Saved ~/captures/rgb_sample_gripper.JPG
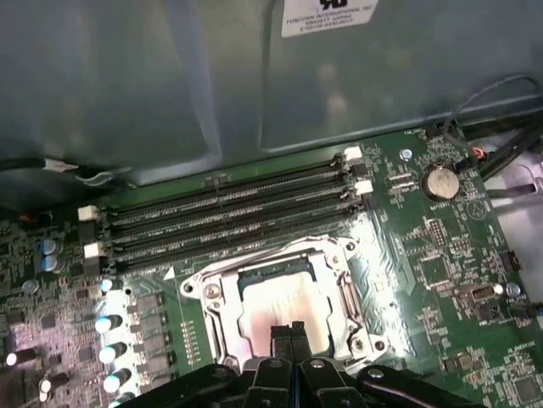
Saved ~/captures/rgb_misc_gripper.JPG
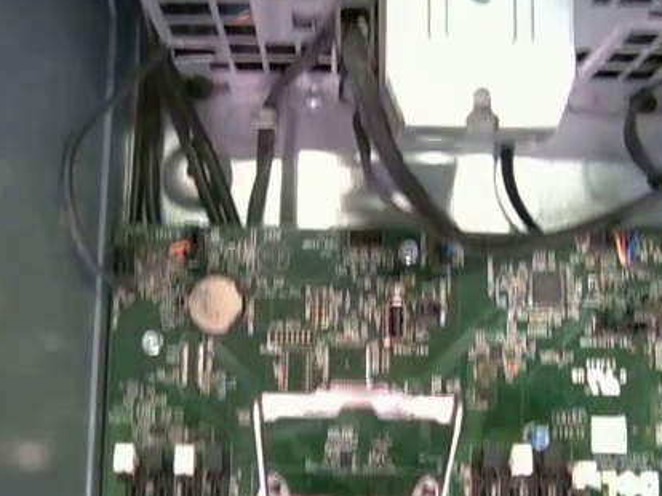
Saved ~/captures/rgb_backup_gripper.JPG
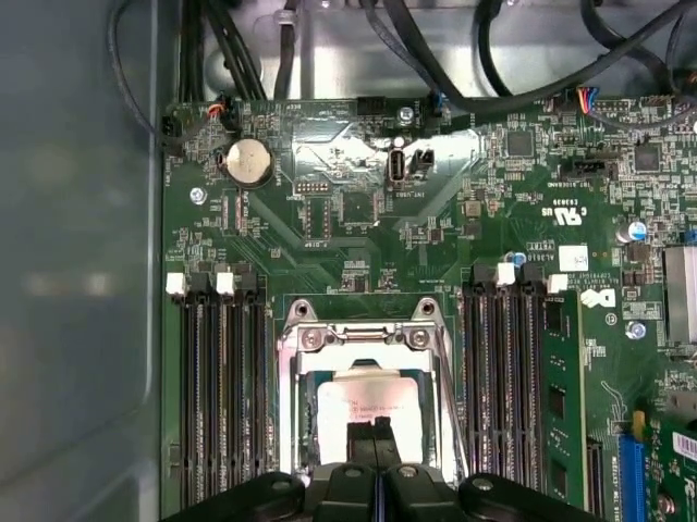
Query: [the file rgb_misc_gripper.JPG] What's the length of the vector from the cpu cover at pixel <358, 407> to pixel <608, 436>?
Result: About 9.2 centimetres.
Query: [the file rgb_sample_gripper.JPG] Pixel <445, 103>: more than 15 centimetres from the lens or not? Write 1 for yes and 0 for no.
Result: 1
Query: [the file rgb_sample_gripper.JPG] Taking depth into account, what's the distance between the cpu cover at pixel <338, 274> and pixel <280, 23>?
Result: roughly 13.0 centimetres
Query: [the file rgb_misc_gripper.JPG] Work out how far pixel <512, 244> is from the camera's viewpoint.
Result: It's roughly 23.0 centimetres from the lens.
